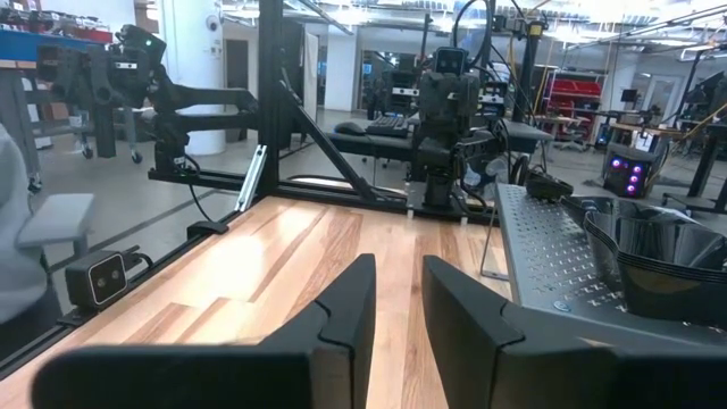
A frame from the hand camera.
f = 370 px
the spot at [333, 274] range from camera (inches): 19.9
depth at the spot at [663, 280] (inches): 7.7
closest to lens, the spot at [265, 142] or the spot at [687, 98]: spot at [265, 142]
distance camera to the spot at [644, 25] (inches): 151.4
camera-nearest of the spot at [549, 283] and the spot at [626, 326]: spot at [626, 326]
